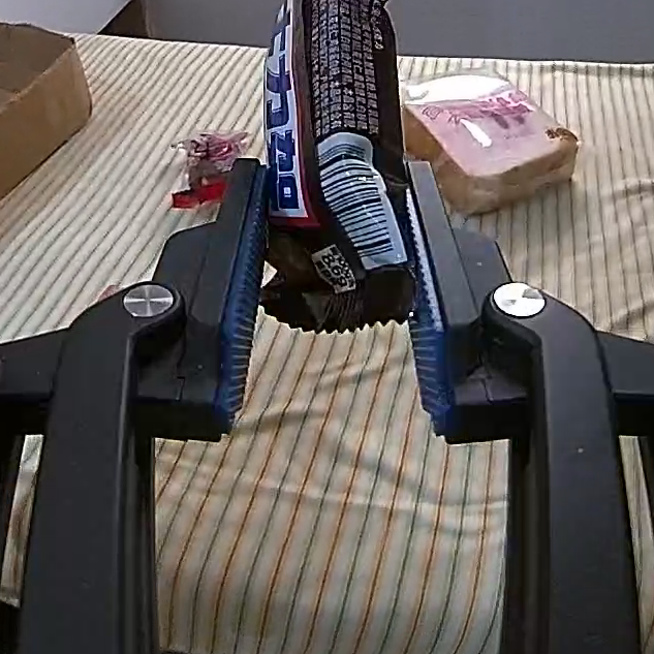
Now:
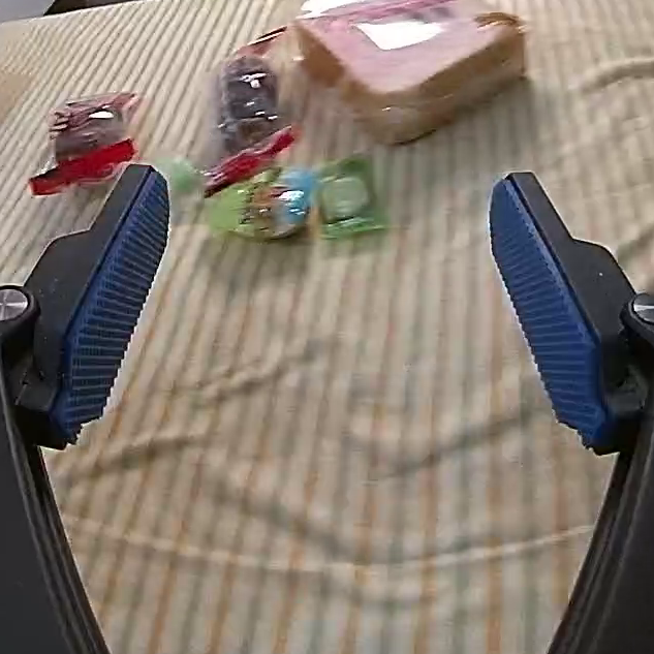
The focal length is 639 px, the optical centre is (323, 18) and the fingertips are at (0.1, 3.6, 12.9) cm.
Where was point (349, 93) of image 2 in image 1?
[442, 170]
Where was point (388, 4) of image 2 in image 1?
[481, 106]
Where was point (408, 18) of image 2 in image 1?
[494, 120]
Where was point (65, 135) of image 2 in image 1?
[205, 162]
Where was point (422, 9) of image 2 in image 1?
[505, 115]
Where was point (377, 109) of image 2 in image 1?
[464, 186]
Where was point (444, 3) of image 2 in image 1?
[521, 113]
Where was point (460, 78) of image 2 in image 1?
[528, 174]
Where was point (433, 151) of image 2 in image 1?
[497, 224]
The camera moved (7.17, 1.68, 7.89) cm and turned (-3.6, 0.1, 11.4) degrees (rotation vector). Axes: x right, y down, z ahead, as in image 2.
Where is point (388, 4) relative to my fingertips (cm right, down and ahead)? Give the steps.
Same point in image 1: (481, 106)
Lens distortion: small
Without the rotation = (481, 106) rotated by (3.6, -0.1, -11.4) degrees = (489, 33)
Parallax in x = 489 − 388 = 101 px
Pixels from centre = 489 − 323 = 166 px
Depth = (focal length × move right − pixels from centre × move ahead) / parallax = (639 × 7.17 − 166 × 7.89) / 101 = (4581.63 − 1309.74) / 101 = 3271.89 / 101 = 32.4 cm
Right of the camera = (x − centre x) × depth / focal length = (388 − 323) × 32.4 / 639 = 3.3 cm
Down from the camera = (y − centre y) × depth / focal length = (4 − 18) × 32.4 / 639 = -0.7 cm
From the fingertips = (right, down, depth) − fingertips = (3.3, -0.7, 32.4) − (0.1, 3.6, 12.9) = (3.2, -4.3, 19.5) cm
If I closed now, would that point be between the fingertips? no
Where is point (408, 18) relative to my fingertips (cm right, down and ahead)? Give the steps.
Same point in image 1: (494, 120)
Lens distortion: too large to triangulate
Depth by eye ≈ 30.7 cm
Right of the camera = (x − centre x) × depth / focal length = (408 − 323) × 30.7 / 639 = 4.1 cm
Down from the camera = (y − centre y) × depth / focal length = (18 − 18) × 30.7 / 639 = 0.0 cm
From the fingertips = (right, down, depth) − fingertips = (4.1, 0.0, 30.7) − (0.1, 3.6, 12.9) = (4.0, -3.6, 17.8) cm
If I closed now, would that point be between the fingertips? no
